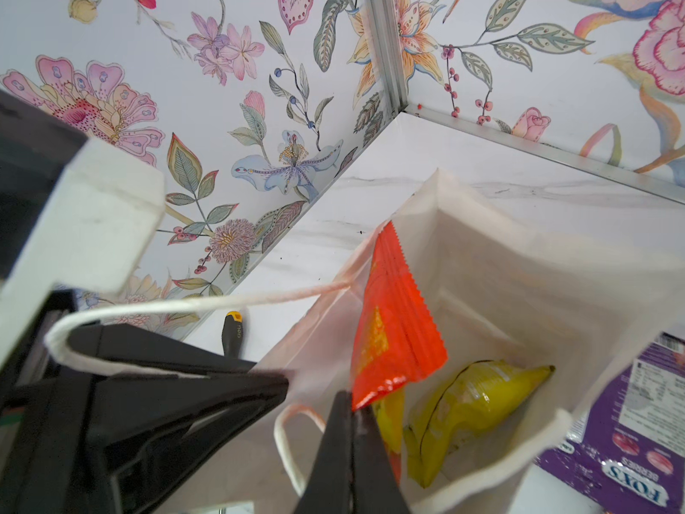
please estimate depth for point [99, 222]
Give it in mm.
67 millimeters.
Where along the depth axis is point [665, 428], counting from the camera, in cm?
25.0 centimeters.
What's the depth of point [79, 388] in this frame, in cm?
10.0 centimeters.
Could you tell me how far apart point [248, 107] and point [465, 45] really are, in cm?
36.4 centimeters.
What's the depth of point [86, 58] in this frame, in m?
0.307 meters.
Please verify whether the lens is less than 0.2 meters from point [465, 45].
No.
